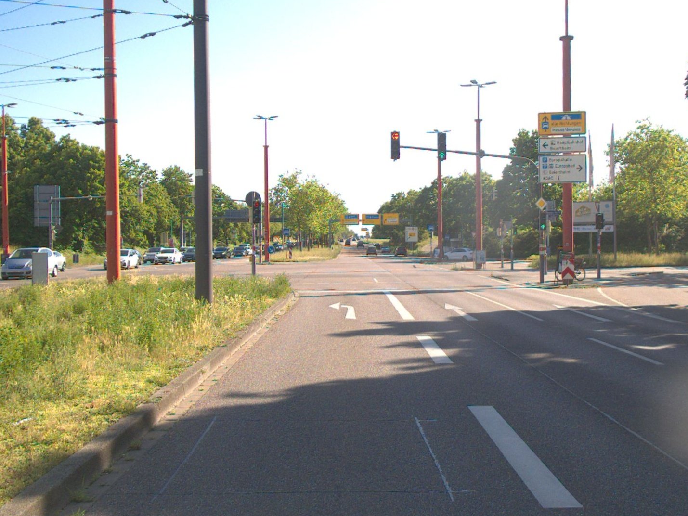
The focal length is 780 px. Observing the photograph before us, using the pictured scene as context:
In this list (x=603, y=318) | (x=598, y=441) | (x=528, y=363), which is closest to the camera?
(x=598, y=441)

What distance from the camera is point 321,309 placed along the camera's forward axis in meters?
18.8

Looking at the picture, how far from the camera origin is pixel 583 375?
370 inches

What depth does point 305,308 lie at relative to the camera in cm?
1942

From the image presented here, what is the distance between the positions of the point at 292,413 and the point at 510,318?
10532mm

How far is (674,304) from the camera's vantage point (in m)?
21.5

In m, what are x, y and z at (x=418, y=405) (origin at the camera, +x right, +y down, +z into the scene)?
(0.73, 1.38, 7.62)

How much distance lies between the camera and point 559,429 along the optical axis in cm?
668

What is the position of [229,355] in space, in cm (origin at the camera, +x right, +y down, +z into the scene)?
(-157, 128, 1078)

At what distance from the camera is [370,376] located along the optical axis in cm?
927

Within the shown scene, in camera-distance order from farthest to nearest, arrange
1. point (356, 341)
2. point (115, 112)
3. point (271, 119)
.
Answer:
point (271, 119) → point (115, 112) → point (356, 341)

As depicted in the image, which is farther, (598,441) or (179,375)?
(179,375)

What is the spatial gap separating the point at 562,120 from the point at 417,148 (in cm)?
629

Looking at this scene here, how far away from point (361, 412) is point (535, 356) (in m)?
4.74

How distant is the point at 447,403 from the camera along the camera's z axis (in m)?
7.78

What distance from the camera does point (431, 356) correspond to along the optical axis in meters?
10.9

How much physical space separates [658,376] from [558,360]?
1.48 meters

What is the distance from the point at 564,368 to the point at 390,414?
12.1 feet

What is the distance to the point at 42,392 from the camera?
702 centimetres

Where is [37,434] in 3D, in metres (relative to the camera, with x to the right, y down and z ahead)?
(-2.19, 1.20, 5.65)

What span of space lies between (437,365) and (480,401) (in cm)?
236

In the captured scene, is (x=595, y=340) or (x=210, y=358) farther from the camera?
(x=595, y=340)

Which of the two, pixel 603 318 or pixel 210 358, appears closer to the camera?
pixel 210 358
